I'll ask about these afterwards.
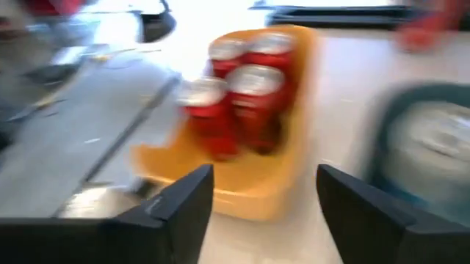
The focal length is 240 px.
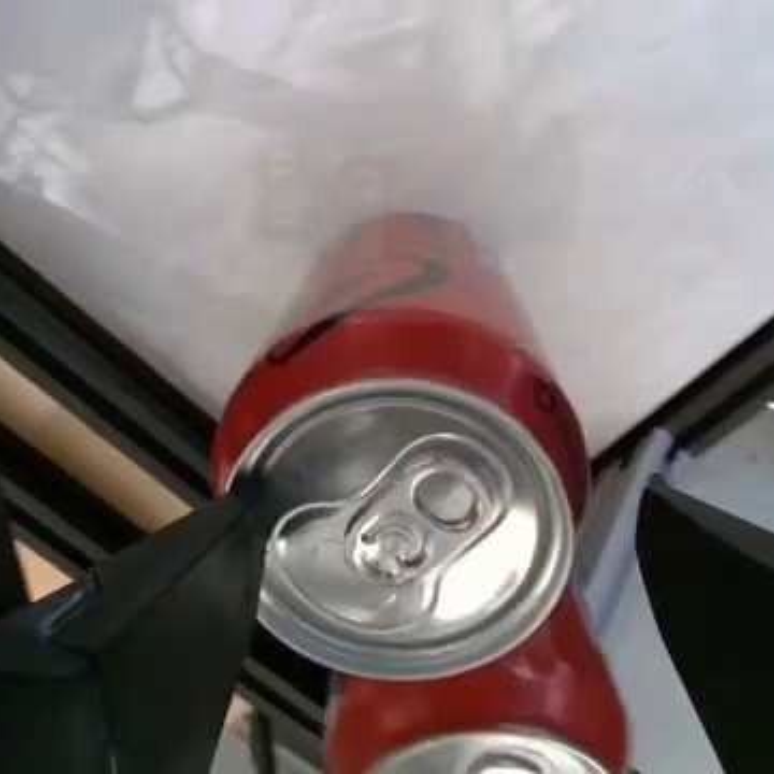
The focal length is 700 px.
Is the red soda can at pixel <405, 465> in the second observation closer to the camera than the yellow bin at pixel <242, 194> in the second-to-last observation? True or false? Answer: true
